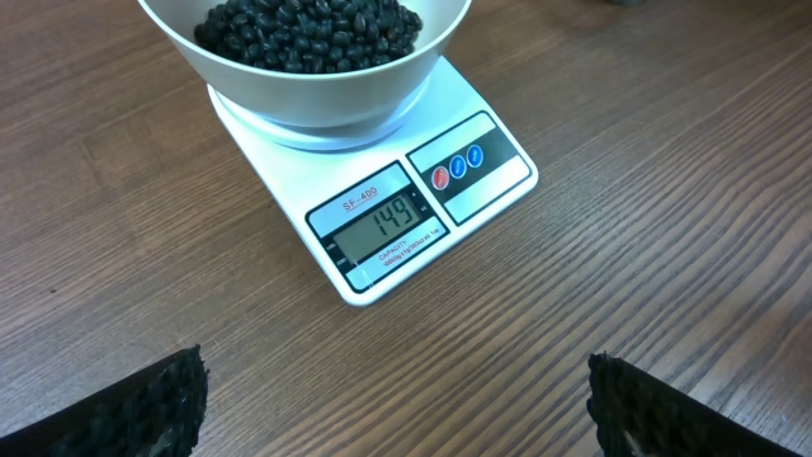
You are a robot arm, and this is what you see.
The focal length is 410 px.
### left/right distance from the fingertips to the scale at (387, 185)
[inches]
0.5 in left

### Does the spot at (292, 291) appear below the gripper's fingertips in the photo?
no

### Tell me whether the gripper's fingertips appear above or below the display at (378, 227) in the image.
below

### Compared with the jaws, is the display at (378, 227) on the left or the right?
left

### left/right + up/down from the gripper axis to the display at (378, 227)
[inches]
0.6 in left, then 1.3 in down

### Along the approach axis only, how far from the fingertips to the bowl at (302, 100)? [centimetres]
roughly 12.1 cm

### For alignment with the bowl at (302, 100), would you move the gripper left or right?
left

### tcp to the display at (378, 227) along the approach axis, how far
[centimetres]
roughly 14.5 cm

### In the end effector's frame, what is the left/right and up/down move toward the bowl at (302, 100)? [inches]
1.8 in left, then 1.7 in up

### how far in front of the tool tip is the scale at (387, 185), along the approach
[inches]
roughly 6.4 in

